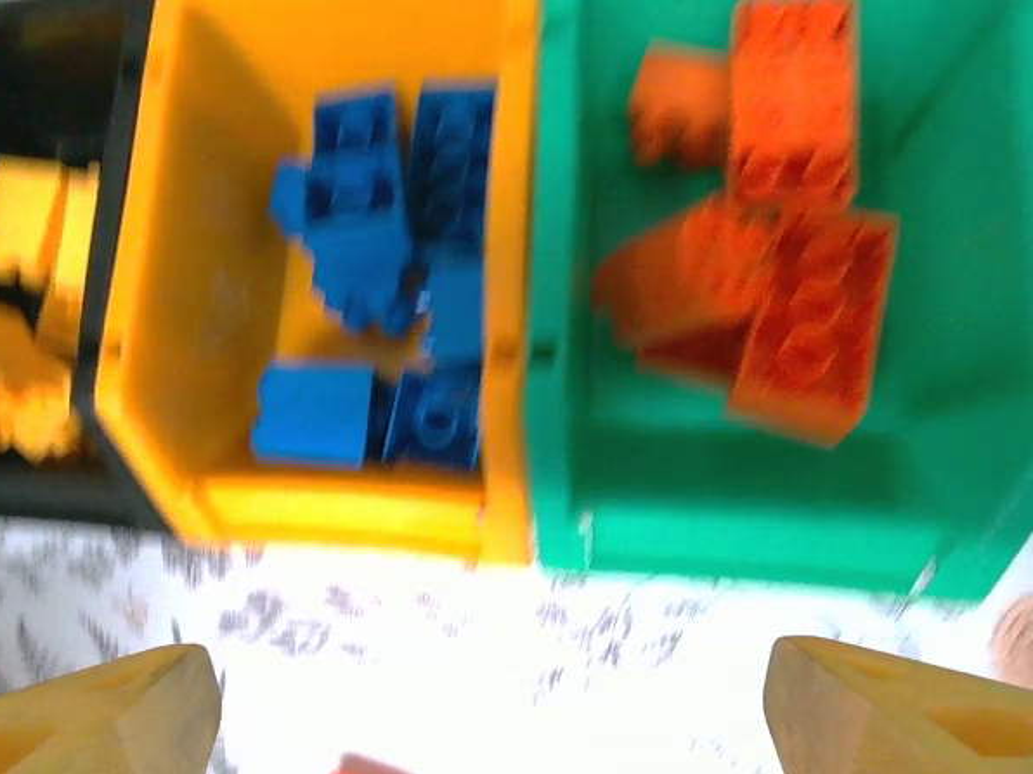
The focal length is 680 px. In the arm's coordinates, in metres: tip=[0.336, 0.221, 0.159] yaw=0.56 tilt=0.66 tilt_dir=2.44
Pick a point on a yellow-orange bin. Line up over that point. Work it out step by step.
Yellow-orange bin: pixel (210, 302)
Going straight down, the gripper lands at: (584, 595)
Offset right in the image ≈ -0.114 m
Offset up in the image ≈ 0.097 m
Image right, in the arm's axes = (cos(yaw), sin(yaw)) = (cos(0.56), sin(0.56)) = (0.847, 0.531)
Image up, in the arm's axes = (-sin(yaw), cos(yaw)) = (-0.531, 0.847)
Move = offset right × image right + offset up × image up = -0.114 × (0.847, 0.531) + 0.097 × (-0.531, 0.847) = (-0.148, 0.022) m
Goal = tip + move = (0.336, 0.221) + (-0.148, 0.022) = (0.188, 0.243) m
Length of the move = √((-0.148)² + 0.022²) = 0.150 m
Lined up already (within 0.02 m)? 0.150 ≥ 0.02, so no
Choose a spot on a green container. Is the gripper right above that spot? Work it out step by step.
Green container: pixel (954, 414)
Going straight down, the gripper lands at: (584, 595)
Offset right in the image ≈ 0.103 m
Offset up in the image ≈ 0.049 m
Image right, in the arm's axes = (cos(yaw), sin(yaw)) = (cos(0.56), sin(0.56)) = (0.847, 0.531)
Image up, in the arm's axes = (-sin(yaw), cos(yaw)) = (-0.531, 0.847)
Move = offset right × image right + offset up × image up = 0.103 × (0.847, 0.531) + 0.049 × (-0.531, 0.847) = (0.061, 0.096) m
Goal = tip + move = (0.336, 0.221) + (0.061, 0.096) = (0.397, 0.317) m
Length of the move = √(0.061² + 0.096²) = 0.114 m
Lined up (within 0.02 m)? 0.114 ≥ 0.02, so no
